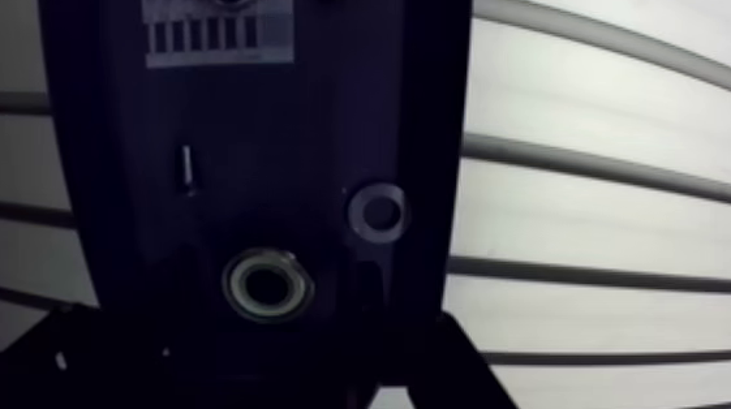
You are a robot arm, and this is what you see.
Q: How far off is pixel (538, 227) from whoever took this picture?
A: Roughly 19.0 centimetres.
Q: How much more distant from the viewpoint is pixel (559, 291) than pixel (34, 69)?
A: Roughly 5.1 centimetres.
Q: What depth would a depth sensor at the camera report for pixel (154, 257)?
A: Roughly 18.4 centimetres.
Q: Let me know the depth of pixel (714, 252).
A: Roughly 20.0 centimetres.
